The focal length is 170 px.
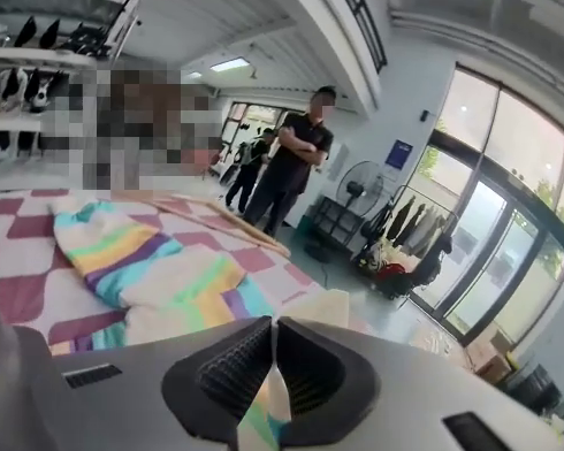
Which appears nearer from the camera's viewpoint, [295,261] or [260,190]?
[260,190]

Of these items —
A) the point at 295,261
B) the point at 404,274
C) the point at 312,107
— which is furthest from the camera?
the point at 404,274

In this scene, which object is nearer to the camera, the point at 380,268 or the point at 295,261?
the point at 295,261

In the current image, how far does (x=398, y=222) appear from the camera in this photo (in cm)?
233.2

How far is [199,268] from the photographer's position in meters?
0.229

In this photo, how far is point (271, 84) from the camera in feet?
11.543

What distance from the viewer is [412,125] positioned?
2.261 meters

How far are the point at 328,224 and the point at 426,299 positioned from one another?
2.213m

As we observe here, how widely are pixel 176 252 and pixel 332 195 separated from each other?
117.07 inches

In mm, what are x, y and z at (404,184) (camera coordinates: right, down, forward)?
(1937, -658, 2406)

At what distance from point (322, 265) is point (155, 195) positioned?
212.6cm

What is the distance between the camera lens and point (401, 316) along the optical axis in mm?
1875

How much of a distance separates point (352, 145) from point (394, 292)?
8.358 feet

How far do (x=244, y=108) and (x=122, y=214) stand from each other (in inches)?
231.89

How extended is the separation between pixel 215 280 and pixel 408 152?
3.245 metres

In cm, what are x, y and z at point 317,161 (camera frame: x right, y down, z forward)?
(26.7, -48.7, 127.1)

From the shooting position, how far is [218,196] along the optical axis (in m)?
3.552

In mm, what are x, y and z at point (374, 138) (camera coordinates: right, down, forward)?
(1588, -1496, 2626)

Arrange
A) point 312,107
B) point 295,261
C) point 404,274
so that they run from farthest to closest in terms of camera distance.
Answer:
1. point 404,274
2. point 295,261
3. point 312,107

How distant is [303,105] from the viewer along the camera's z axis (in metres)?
3.540

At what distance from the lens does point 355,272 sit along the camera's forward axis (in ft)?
8.199

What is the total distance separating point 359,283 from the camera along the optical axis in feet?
7.283

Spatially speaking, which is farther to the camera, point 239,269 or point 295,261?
point 295,261
